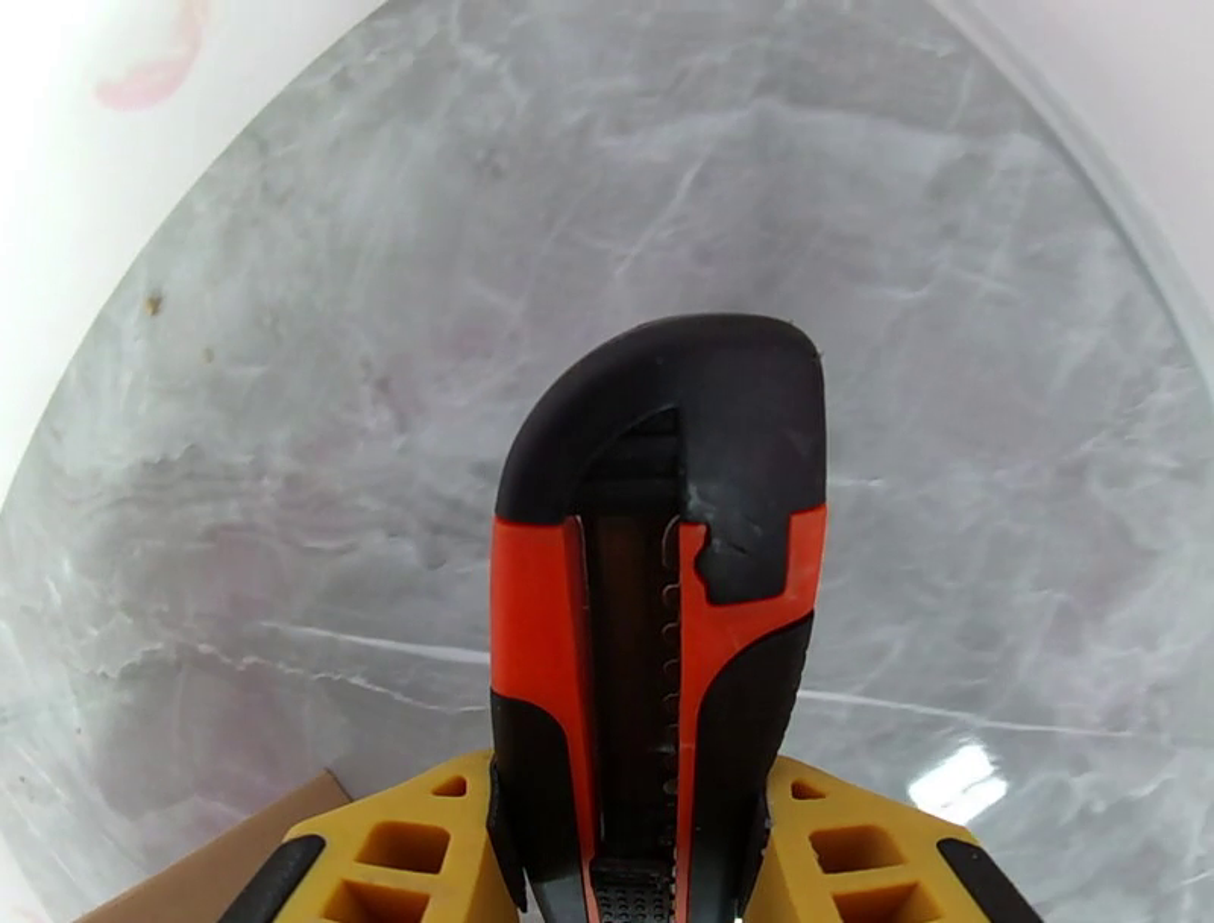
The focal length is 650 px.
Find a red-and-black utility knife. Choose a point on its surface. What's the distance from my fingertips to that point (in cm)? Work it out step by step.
Where the fingertips would meet: at (641, 784), depth ≈ 9.0 cm
Red-and-black utility knife: at (659, 527), depth ≈ 7.0 cm
Forward = object depth − fingertip depth = 7.0 − 9.0 = -2.0 cm
Right of the fingertips ≈ 0.1 cm
Down from the fingertips ≈ -4.2 cm
Total distance = √(forward² + right² + down²) = √((-2.0)² + 0.1² + (-4.2)²) = 4.7 cm
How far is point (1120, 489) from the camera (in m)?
0.17
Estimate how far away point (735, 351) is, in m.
0.06
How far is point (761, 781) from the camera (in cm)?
7.5
